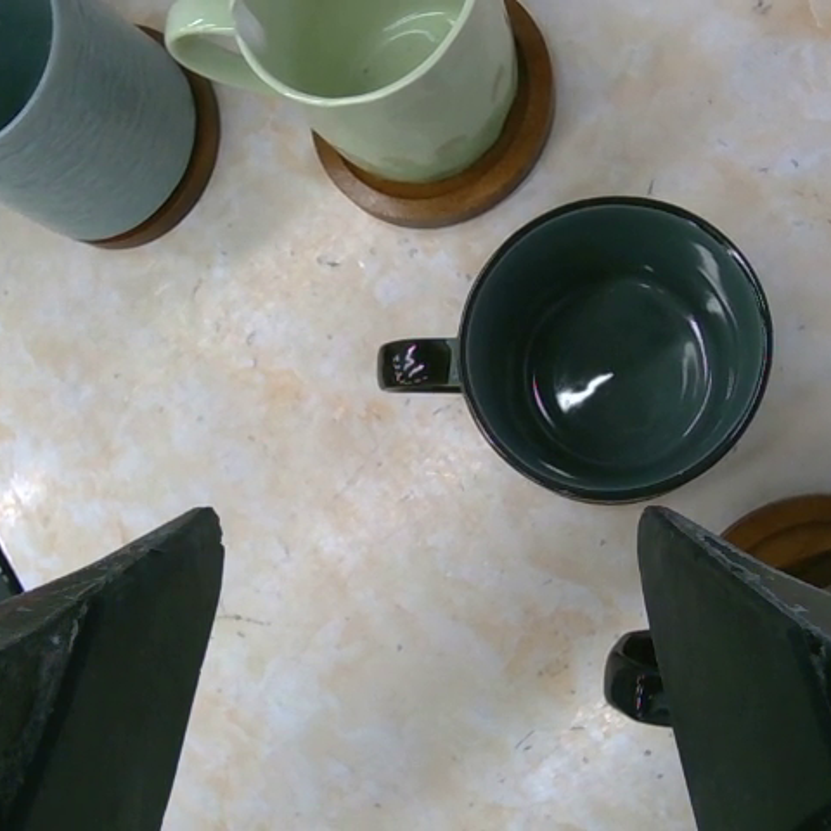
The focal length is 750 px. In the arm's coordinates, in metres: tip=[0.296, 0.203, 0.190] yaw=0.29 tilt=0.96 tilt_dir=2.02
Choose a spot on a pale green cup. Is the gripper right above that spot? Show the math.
Pale green cup: at (404, 99)
Where the gripper would land: (528, 497)
Offset right in the image ≈ -0.029 m
Offset up in the image ≈ 0.131 m
Image right, in the arm's axes = (cos(yaw), sin(yaw)) = (cos(0.29), sin(0.29)) = (0.958, 0.286)
Image up, in the arm's axes = (-sin(yaw), cos(yaw)) = (-0.286, 0.958)
Move = offset right × image right + offset up × image up = -0.029 × (0.958, 0.286) + 0.131 × (-0.286, 0.958) = (-0.065, 0.117) m
New position = tip + move = (0.296, 0.203) + (-0.065, 0.117) = (0.231, 0.320) m
Distance to move = √((-0.065)² + 0.117²) = 0.134 m
Lined up (within 0.02 m)? 0.134 ≥ 0.02, so no
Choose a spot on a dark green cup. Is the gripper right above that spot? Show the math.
Dark green cup: at (603, 362)
Where the gripper would land: (528, 497)
Offset right in the image ≈ 0.032 m
Offset up in the image ≈ 0.054 m
Image right, in the arm's axes = (cos(yaw), sin(yaw)) = (cos(0.29), sin(0.29)) = (0.958, 0.286)
Image up, in the arm's axes = (-sin(yaw), cos(yaw)) = (-0.286, 0.958)
Move = offset right × image right + offset up × image up = 0.032 × (0.958, 0.286) + 0.054 × (-0.286, 0.958) = (0.015, 0.061) m
New position = tip + move = (0.296, 0.203) + (0.015, 0.061) = (0.311, 0.264) m
Distance to move = √(0.015² + 0.061²) = 0.063 m
Lined up (within 0.02 m)? 0.063 ≥ 0.02, so no
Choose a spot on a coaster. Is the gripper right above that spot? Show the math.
Coaster: at (445, 203)
Where the gripper would land: (528, 497)
Offset right in the image ≈ -0.033 m
Offset up in the image ≈ 0.125 m
Image right, in the arm's axes = (cos(yaw), sin(yaw)) = (cos(0.29), sin(0.29)) = (0.958, 0.286)
Image up, in the arm's axes = (-sin(yaw), cos(yaw)) = (-0.286, 0.958)
Move = offset right × image right + offset up × image up = -0.033 × (0.958, 0.286) + 0.125 × (-0.286, 0.958) = (-0.067, 0.110) m
New position = tip + move = (0.296, 0.203) + (-0.067, 0.110) = (0.229, 0.313) m
Distance to move = √((-0.067)² + 0.110²) = 0.129 m
Lined up (within 0.02 m)? 0.129 ≥ 0.02, so no
